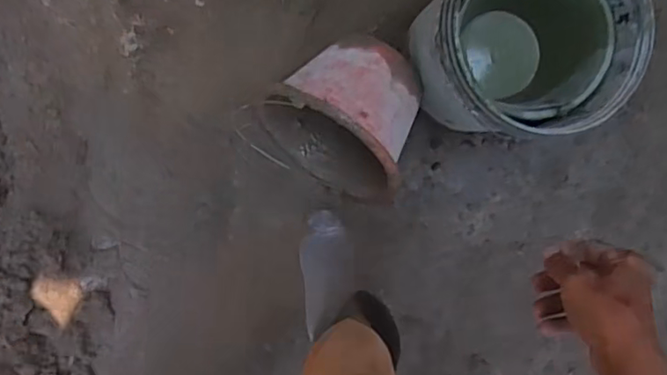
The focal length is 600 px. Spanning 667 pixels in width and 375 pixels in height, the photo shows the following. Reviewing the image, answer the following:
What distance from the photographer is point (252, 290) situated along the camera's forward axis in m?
1.137

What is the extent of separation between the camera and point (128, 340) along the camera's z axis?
1.089m

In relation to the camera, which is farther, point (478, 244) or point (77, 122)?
point (478, 244)

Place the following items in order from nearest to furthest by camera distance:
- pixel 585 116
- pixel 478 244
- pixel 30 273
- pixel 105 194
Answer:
pixel 585 116, pixel 30 273, pixel 105 194, pixel 478 244

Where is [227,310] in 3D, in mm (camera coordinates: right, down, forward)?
(-200, 232, 1128)

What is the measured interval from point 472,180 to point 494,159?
6.1 centimetres

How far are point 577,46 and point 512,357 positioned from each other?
2.106 ft

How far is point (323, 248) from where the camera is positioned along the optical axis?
110.1 centimetres

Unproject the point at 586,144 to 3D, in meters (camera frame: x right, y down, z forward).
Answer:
(0.519, -0.088, 1.226)

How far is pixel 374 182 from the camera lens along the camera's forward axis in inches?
43.70

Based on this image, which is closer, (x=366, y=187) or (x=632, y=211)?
(x=366, y=187)

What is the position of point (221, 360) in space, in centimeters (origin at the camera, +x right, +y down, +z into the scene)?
(-21.0, 32.3, 111.6)

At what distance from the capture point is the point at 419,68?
1025 mm

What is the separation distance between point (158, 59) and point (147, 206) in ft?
0.885

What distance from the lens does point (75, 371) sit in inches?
41.83

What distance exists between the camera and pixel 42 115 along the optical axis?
106.1 cm

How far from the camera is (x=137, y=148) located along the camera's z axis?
3.603 ft

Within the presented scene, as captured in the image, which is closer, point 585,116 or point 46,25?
point 585,116

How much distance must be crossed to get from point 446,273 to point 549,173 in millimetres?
297

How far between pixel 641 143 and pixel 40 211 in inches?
46.34

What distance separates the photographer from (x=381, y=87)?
0.974 meters

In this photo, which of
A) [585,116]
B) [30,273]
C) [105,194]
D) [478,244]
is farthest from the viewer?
[478,244]

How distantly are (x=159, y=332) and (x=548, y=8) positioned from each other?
3.333ft
